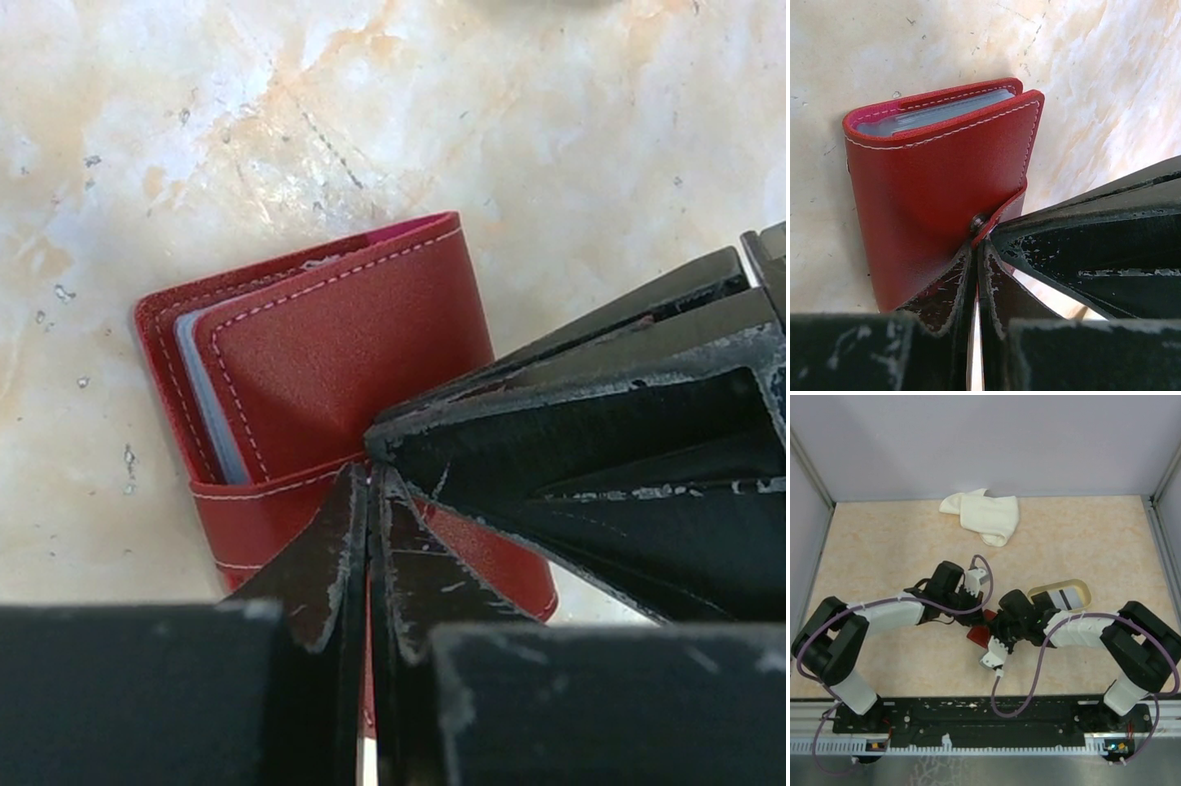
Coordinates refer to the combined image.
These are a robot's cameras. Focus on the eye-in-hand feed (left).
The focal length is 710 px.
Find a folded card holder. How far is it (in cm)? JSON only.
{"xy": [321, 351], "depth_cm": 14.9}
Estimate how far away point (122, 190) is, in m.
0.151
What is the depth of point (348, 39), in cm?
16.6
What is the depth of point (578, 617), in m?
0.220
